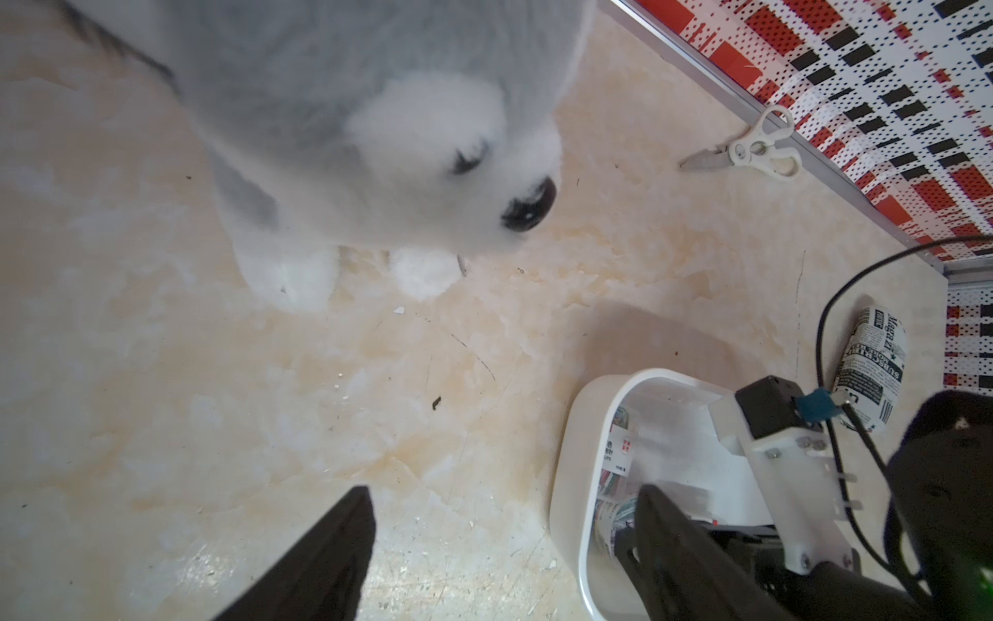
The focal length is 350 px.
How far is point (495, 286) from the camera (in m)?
0.274
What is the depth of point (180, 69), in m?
0.060
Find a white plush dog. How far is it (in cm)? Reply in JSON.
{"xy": [374, 121], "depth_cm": 6.5}
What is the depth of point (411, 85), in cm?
6.1
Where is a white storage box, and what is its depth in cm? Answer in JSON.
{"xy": [705, 477], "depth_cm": 32.9}
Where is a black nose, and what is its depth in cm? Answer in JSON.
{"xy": [525, 212], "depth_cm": 10.6}
